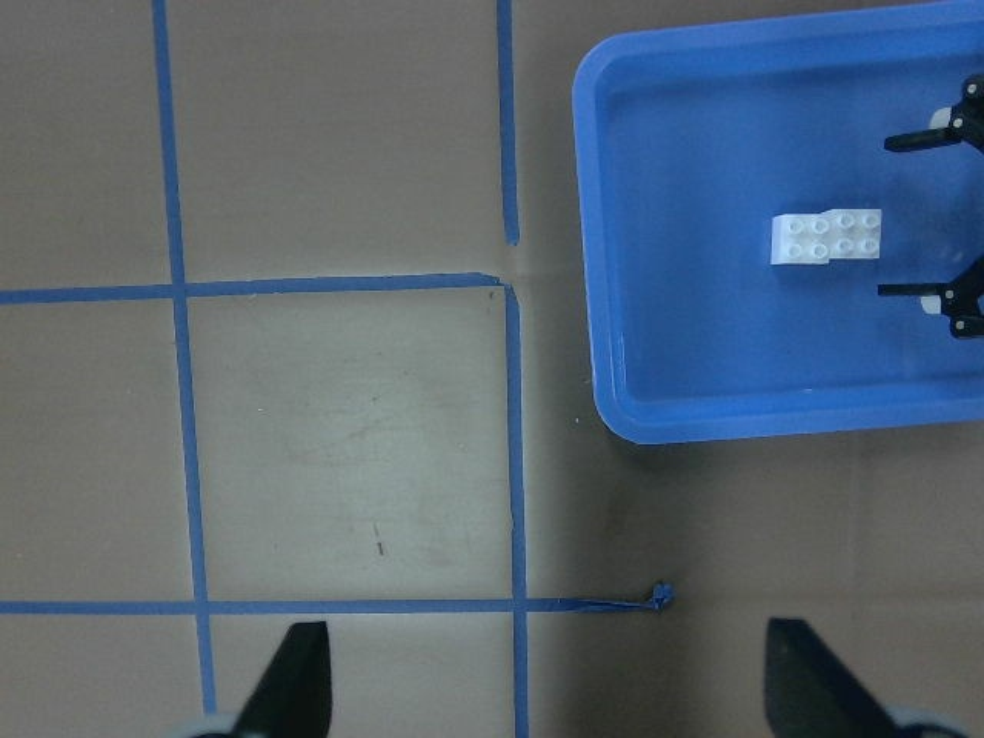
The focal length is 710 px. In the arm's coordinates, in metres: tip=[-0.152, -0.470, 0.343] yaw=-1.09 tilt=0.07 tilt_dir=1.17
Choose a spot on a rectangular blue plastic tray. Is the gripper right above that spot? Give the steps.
Rectangular blue plastic tray: at (715, 129)
Spot straight below the gripper: (538, 421)
Offset right in the image: about 0.123 m
Offset up in the image: about 0.199 m
Image right, in the arm's axes = (cos(yaw), sin(yaw)) = (cos(-1.09), sin(-1.09)) = (0.462, -0.887)
Image up, in the arm's axes = (-sin(yaw), cos(yaw)) = (0.887, 0.462)
Move = offset right * image right + offset up * image up = 0.123 * (0.462, -0.887) + 0.199 * (0.887, 0.462) = (0.233, -0.017) m
Target = tip + move = (-0.152, -0.470) + (0.233, -0.017) = (0.081, -0.487) m
Distance to move = sqrt(0.233^2 + (-0.017)^2) = 0.234 m
Lined up (within 0.02 m)? 0.234 >= 0.02, so no
